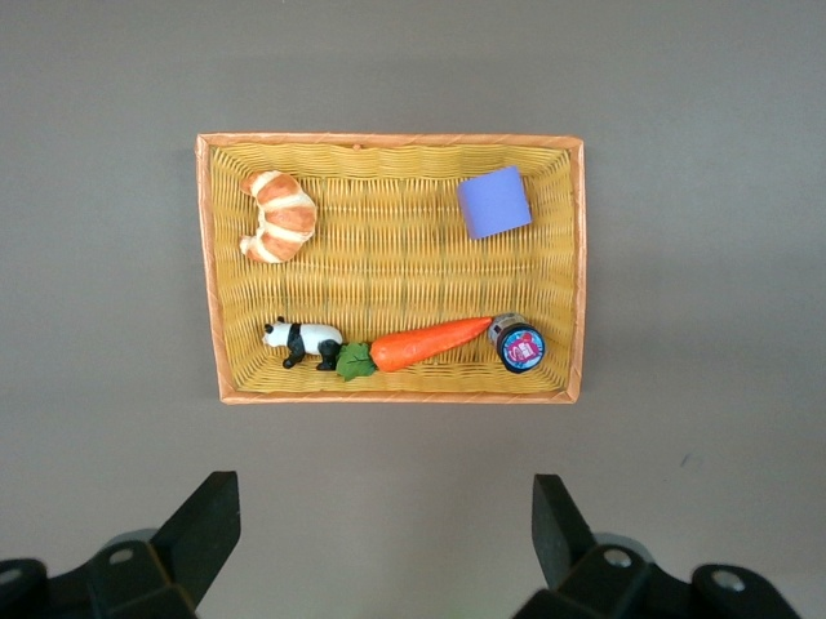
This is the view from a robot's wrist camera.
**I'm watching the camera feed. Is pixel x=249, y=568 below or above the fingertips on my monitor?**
below

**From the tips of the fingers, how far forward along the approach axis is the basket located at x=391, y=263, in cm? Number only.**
42.6

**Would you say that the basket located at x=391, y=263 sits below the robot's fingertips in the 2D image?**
no

